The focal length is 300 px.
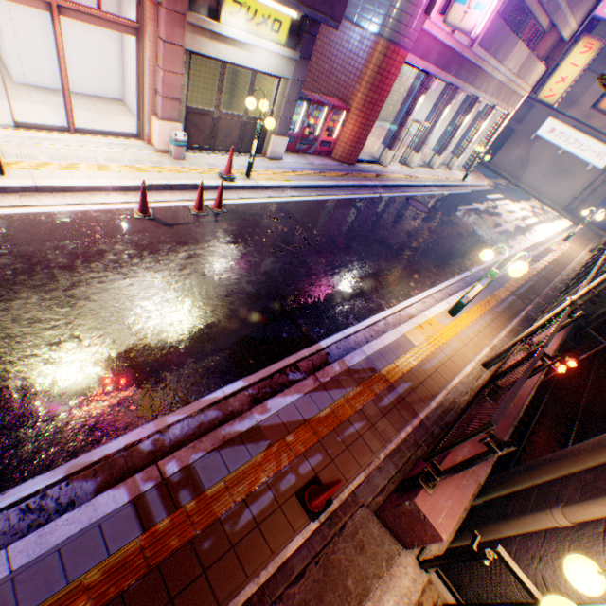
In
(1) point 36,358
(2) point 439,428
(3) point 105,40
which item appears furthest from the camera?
(3) point 105,40

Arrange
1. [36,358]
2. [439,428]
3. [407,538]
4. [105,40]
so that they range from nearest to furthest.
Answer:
1. [407,538]
2. [36,358]
3. [439,428]
4. [105,40]

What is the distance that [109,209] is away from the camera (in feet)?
22.3

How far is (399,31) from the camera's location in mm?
10969

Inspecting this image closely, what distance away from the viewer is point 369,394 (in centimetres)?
563

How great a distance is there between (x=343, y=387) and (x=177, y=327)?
3.17 m

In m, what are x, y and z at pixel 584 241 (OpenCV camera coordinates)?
(20.29, -4.40, 21.83)

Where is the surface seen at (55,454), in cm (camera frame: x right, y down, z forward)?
(-296, 182, 362)

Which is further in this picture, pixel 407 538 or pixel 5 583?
pixel 407 538

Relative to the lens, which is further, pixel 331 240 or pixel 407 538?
pixel 331 240

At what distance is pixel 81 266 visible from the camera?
554 centimetres

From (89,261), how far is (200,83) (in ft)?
29.4

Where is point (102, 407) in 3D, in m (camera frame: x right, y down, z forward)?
(-2.73, 1.43, 4.13)

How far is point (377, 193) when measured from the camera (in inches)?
543

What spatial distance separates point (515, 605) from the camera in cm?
292

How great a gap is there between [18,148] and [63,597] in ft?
27.8

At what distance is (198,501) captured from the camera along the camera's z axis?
363 cm

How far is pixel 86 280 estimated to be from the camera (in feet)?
17.6

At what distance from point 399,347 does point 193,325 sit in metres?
4.39

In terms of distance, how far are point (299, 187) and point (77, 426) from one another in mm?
9535

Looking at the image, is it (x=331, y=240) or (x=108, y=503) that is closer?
(x=108, y=503)

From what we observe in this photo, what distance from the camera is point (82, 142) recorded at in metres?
7.77

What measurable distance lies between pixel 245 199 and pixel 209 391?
6386mm
